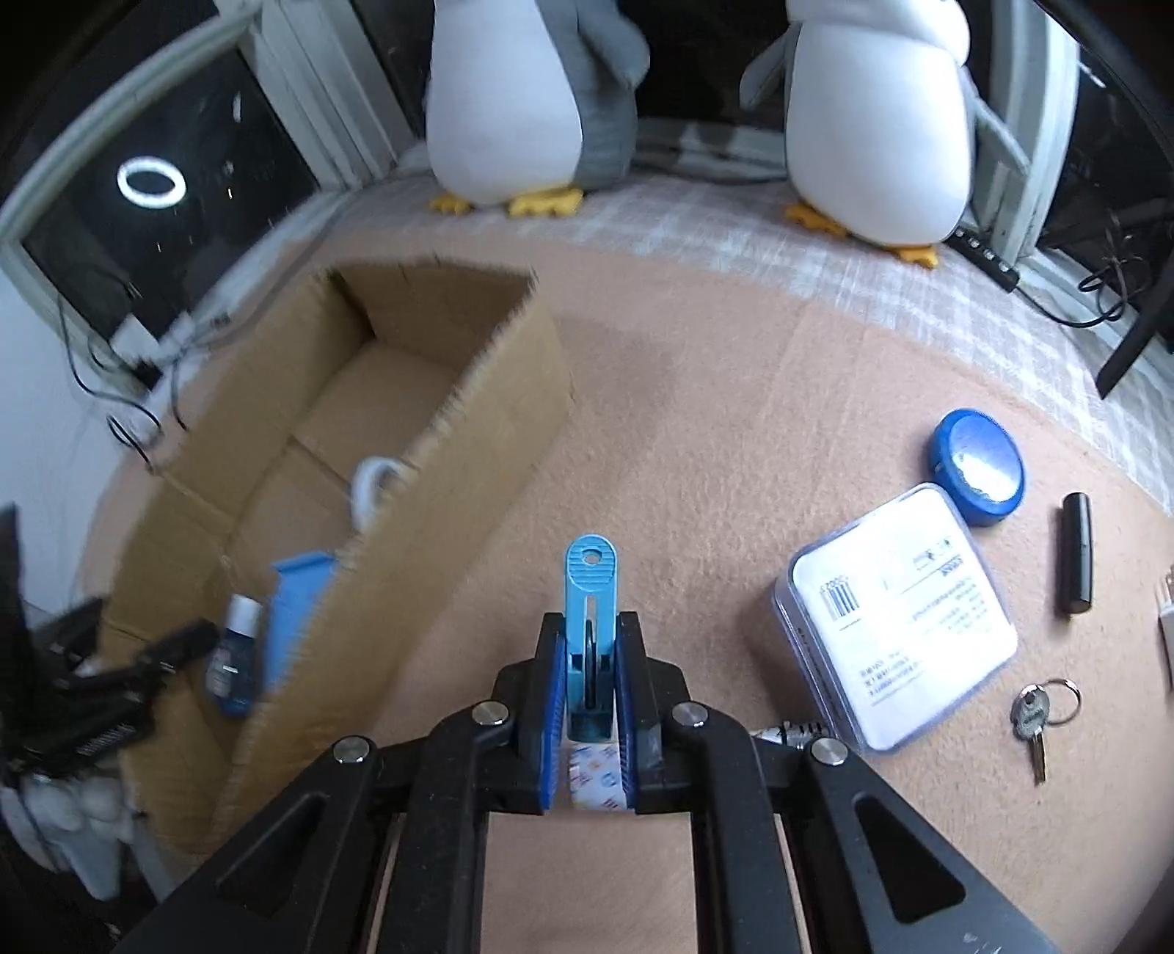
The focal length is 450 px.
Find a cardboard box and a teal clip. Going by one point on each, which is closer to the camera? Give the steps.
Cardboard box: pixel (438, 365), depth ≈ 21.8 cm
Teal clip: pixel (593, 568), depth ≈ 11.6 cm
Depths: 11.6 < 21.8
Closer: teal clip
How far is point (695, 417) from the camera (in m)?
0.180
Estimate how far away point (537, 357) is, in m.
0.147
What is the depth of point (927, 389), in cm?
16.3
